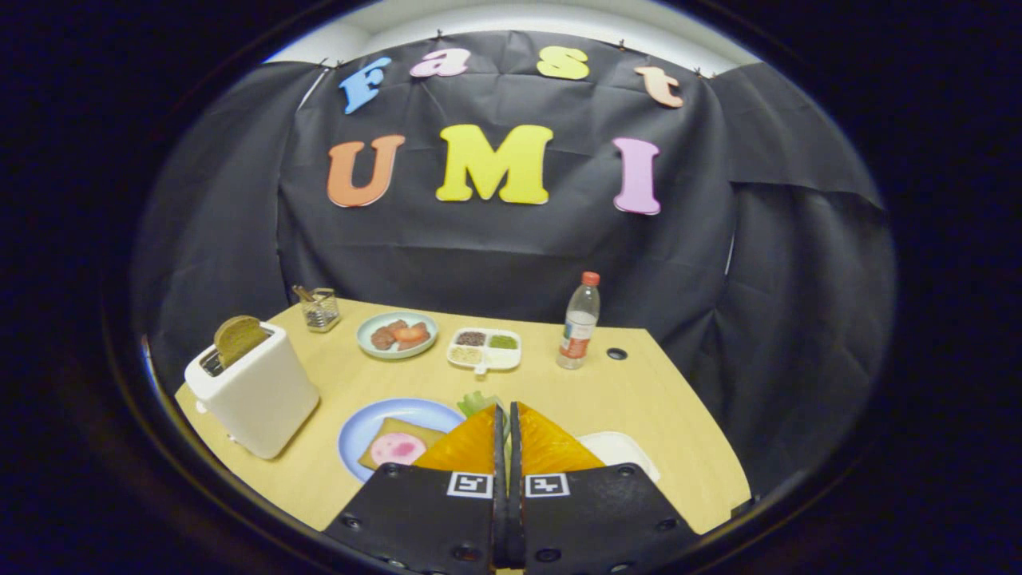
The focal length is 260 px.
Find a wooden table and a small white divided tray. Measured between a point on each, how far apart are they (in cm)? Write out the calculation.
Wooden table: pixel (639, 399), depth ≈ 42.8 cm
Small white divided tray: pixel (485, 349), depth ≈ 56.2 cm
Offset across the image ≈ 32.7 cm
Depth offset = 56.2 − 42.8 = 13.4 cm
Total distance = √(offset across the image² + depth offset²) = √(32.7² + 13.4²) = 35.3 cm
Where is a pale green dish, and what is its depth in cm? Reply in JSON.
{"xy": [397, 335], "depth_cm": 56.2}
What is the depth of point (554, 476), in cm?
6.3
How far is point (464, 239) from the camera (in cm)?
80.7
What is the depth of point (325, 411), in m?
0.302
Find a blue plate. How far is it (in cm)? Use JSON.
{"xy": [415, 411], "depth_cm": 34.9}
